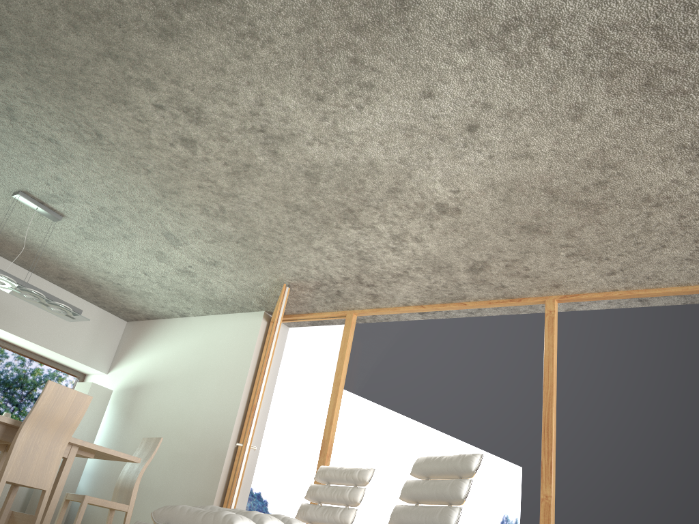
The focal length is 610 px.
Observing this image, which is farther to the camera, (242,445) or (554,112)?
(242,445)

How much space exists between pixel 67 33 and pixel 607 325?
13.1 ft

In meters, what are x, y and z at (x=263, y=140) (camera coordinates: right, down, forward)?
(-0.52, -0.63, 3.68)

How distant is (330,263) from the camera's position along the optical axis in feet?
16.4

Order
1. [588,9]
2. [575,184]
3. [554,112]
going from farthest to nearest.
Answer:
[575,184] → [554,112] → [588,9]

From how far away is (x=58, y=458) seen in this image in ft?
13.2

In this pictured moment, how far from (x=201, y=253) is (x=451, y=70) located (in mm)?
3077

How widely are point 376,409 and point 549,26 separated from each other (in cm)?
350

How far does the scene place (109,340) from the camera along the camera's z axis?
23.4 feet

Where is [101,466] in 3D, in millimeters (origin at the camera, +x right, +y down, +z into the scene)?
(-2596, 2329, 6330)

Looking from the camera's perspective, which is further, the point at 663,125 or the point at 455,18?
the point at 663,125

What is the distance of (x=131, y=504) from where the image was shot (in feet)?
16.4

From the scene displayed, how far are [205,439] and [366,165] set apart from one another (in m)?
3.44

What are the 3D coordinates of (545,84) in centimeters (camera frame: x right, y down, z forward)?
(93, -76, 289)

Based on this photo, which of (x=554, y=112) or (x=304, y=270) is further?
(x=304, y=270)

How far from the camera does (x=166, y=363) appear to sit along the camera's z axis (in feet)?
21.7

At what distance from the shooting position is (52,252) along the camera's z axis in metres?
5.84

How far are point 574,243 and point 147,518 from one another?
455 centimetres

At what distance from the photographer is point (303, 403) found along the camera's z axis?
2188 cm

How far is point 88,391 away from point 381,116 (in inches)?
189

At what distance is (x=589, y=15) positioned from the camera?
8.27 ft

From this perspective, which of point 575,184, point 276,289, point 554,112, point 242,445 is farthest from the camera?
point 276,289

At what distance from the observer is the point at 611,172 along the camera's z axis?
3368mm
